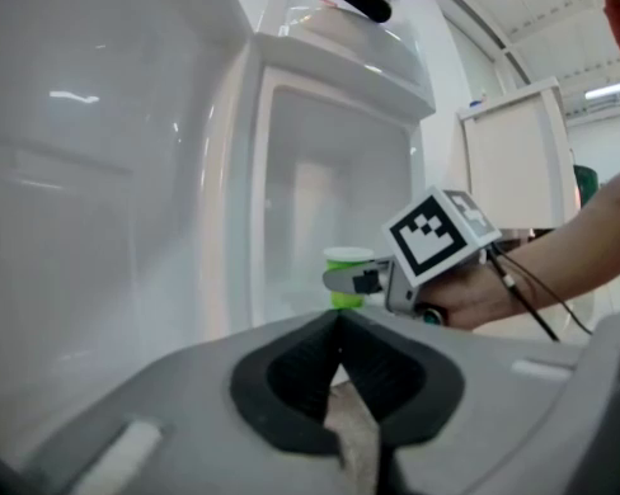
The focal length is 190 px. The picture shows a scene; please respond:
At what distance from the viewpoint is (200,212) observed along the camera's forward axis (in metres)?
0.14

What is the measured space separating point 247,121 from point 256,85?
0.172ft

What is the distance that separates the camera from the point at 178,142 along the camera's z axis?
0.12 m

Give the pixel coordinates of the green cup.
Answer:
(347,260)

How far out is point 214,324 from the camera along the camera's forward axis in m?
0.15

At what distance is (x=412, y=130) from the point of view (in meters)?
0.26

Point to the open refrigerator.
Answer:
(297, 147)

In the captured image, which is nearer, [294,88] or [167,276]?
[167,276]

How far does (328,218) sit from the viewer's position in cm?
38.8

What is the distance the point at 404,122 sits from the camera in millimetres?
250

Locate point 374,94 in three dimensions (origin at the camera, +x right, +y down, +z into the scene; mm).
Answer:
(89, -219, 214)

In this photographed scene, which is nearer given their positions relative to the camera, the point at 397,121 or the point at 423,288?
the point at 423,288

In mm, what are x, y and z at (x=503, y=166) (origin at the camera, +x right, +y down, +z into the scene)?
(818, -313, 530)

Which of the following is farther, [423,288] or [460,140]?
[460,140]

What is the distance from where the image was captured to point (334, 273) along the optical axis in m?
0.24

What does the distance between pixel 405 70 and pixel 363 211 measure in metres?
0.28

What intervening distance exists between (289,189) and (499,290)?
0.34m

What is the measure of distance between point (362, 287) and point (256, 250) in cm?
11.9

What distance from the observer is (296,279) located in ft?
1.22
